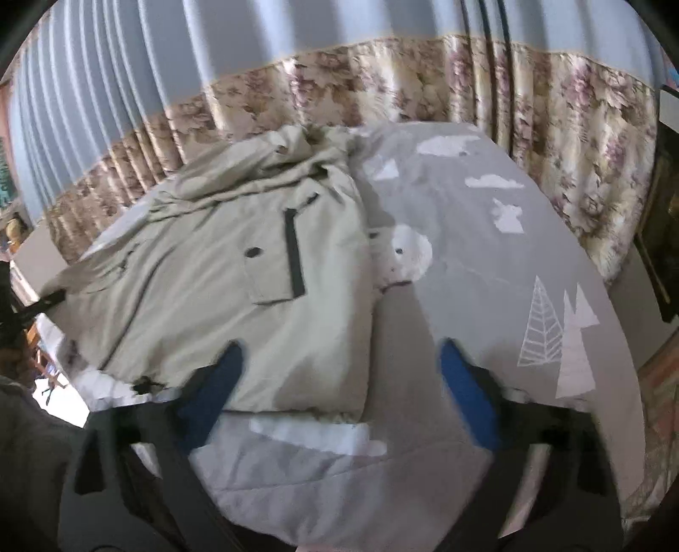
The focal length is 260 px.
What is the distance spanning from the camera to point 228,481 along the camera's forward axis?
3.98 inches

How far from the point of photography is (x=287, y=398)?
0.131 metres

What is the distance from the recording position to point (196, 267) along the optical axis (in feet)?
0.834

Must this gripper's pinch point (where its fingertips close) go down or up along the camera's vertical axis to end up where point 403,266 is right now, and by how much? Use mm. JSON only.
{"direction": "up", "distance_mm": 41}

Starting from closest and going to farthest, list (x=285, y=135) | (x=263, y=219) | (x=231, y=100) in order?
1. (x=263, y=219)
2. (x=285, y=135)
3. (x=231, y=100)

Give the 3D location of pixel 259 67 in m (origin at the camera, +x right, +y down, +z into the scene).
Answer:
(-0.242, -0.618, 0.589)

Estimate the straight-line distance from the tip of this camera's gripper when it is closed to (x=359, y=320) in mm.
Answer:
32

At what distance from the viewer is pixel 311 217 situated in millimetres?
278

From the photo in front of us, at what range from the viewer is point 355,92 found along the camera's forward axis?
0.647 m

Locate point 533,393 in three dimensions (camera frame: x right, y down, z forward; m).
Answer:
(0.108, 0.068, 0.105)

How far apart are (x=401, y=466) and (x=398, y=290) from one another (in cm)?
11.7

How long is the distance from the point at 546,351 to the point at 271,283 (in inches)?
8.34

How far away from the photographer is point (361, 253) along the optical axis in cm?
20.6

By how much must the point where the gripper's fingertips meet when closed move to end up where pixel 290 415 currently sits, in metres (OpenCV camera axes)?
(-0.029, 0.044, 0.001)

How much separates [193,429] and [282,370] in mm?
87

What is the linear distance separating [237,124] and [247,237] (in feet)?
1.957

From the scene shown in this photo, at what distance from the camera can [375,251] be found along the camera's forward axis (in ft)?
0.708

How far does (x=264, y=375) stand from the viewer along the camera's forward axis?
149 millimetres

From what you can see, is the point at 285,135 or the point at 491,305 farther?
the point at 285,135

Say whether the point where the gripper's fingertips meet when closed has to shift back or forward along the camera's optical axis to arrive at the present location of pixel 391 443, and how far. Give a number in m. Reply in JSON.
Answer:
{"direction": "back", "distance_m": 0.020}

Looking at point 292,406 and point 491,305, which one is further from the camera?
point 491,305

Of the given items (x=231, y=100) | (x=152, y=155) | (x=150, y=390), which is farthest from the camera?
(x=152, y=155)

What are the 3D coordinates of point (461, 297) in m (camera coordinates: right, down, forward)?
(0.084, 0.017, 0.166)

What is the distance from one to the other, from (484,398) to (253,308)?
0.172 meters

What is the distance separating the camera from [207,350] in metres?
0.173

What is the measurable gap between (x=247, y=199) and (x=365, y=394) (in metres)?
0.311

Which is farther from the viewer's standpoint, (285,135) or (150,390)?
(285,135)
